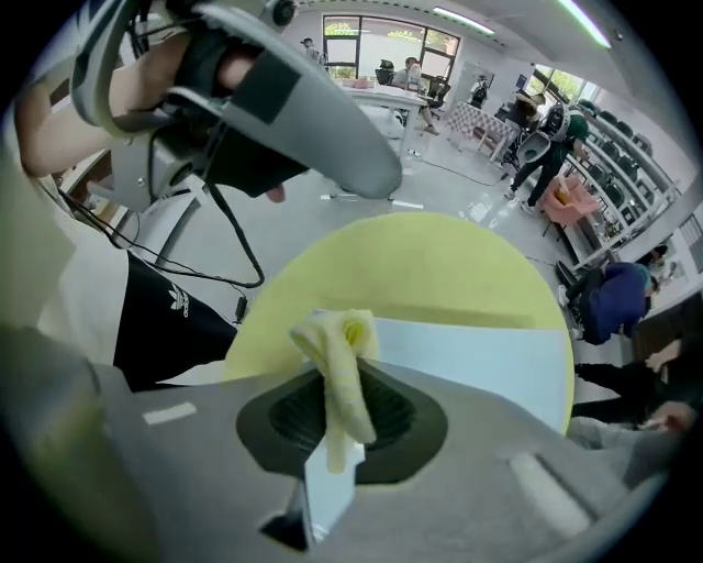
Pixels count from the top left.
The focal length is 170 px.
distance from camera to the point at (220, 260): 1.087m
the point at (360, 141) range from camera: 0.082m
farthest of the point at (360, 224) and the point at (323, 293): The point at (360, 224)
